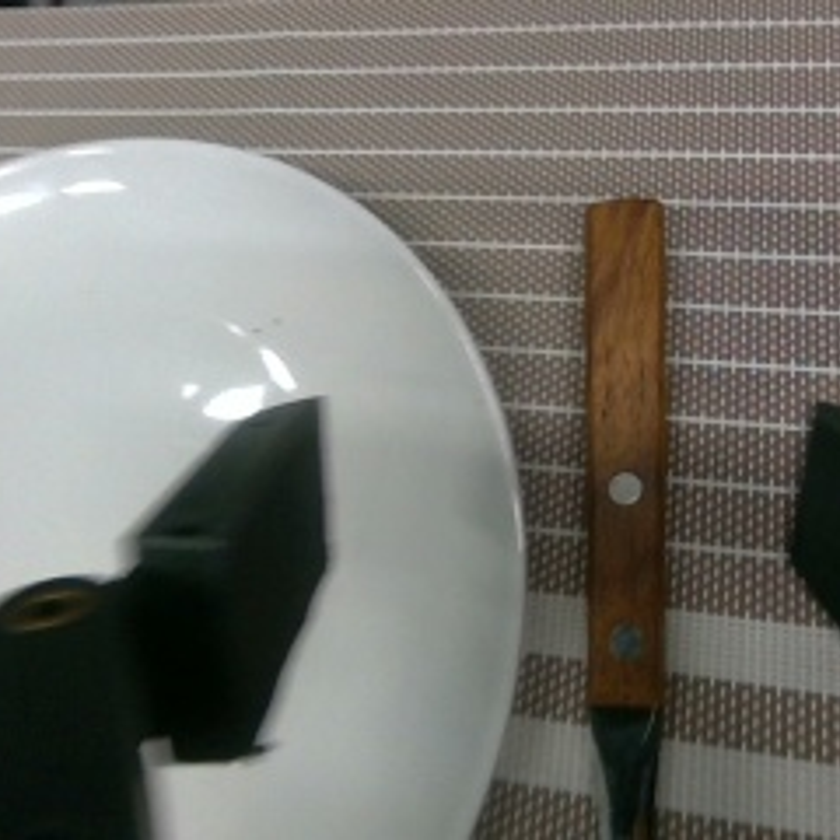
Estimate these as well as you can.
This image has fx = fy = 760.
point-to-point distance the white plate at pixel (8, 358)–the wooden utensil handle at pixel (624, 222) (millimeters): 146
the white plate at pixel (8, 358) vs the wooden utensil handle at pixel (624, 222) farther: white plate
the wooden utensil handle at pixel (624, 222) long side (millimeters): 97
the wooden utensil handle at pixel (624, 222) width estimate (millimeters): 14
